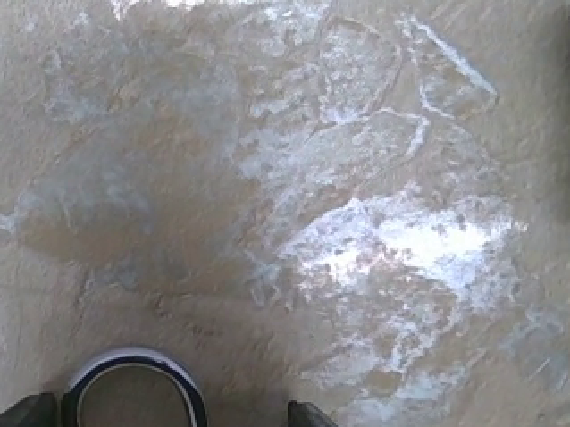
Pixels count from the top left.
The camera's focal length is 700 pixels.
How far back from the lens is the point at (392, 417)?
The camera is separated from the point at (392, 417) by 15.7 centimeters.

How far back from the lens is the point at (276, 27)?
The camera is separated from the point at (276, 27) by 13.6 centimeters.

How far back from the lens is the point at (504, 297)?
The camera is separated from the point at (504, 297) by 15.5 centimeters.

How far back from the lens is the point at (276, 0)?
The camera is separated from the point at (276, 0) by 13.5 centimeters.

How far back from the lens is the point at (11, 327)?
The camera is separated from the point at (11, 327) by 13.8 centimeters.

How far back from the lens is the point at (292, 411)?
The camera is separated from the point at (292, 411) by 14.5 centimeters.

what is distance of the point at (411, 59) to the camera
From the viewpoint of this photo, the point at (411, 59) is 14.2 centimeters away.

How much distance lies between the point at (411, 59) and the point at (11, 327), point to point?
From the point at (411, 59) to the point at (11, 327) it is 9.6 centimeters.

